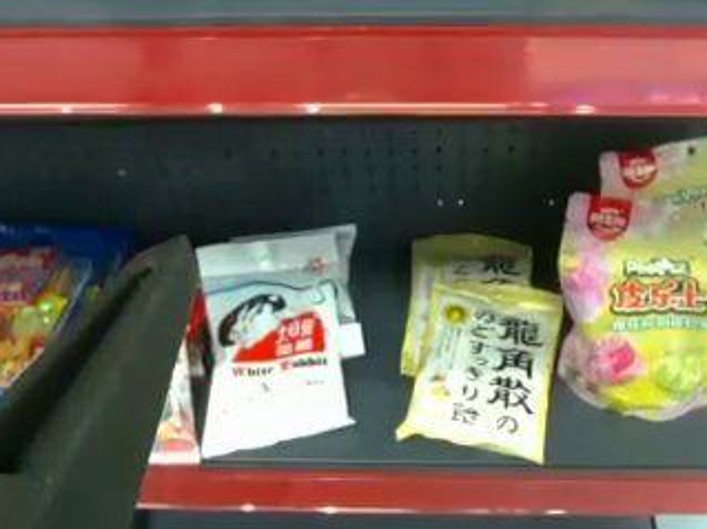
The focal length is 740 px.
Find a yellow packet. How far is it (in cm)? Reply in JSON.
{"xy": [479, 364], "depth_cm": 69.3}
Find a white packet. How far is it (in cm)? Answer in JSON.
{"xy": [273, 344], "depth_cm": 69.8}
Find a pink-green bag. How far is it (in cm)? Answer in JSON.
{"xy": [665, 288], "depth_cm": 60.6}
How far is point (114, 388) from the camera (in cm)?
9.3
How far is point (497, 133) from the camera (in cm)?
75.2
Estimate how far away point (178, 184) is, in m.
0.802
